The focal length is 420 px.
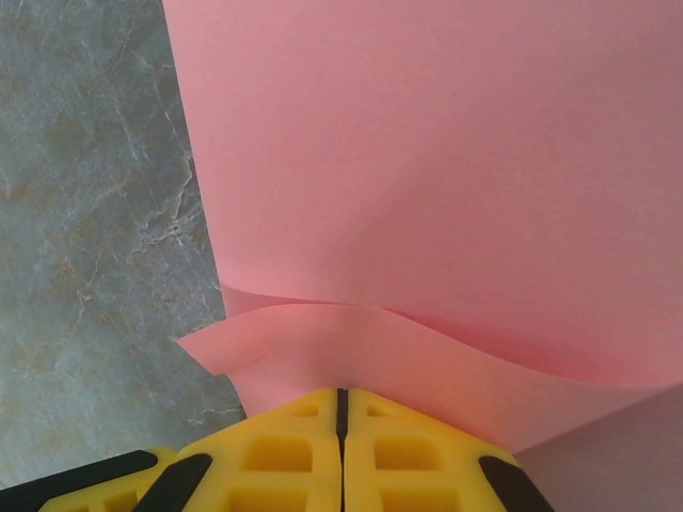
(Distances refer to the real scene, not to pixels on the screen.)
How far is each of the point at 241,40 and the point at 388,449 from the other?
8.3cm

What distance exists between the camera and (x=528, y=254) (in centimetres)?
6.3

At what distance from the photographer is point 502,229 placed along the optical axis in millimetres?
64

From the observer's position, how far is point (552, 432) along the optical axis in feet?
0.228

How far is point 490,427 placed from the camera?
76 mm

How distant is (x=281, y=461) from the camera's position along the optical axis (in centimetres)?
7.2

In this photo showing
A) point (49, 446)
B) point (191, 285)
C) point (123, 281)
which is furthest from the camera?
point (49, 446)

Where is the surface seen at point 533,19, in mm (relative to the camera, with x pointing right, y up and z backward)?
(25, 31, -54)

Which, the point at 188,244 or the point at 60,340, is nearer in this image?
the point at 188,244

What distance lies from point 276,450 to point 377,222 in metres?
0.044

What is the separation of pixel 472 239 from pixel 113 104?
109mm

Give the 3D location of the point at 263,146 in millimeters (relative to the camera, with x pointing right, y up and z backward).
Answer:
(-17, 22, -88)

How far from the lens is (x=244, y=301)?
105 mm

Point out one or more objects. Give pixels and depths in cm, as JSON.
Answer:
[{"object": "paper", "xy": [427, 160], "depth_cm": 6.8}]

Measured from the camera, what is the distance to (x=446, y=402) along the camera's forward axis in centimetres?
7.9

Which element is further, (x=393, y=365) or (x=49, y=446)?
(x=49, y=446)

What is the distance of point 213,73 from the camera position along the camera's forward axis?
91 mm

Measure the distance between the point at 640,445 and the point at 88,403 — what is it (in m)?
0.230
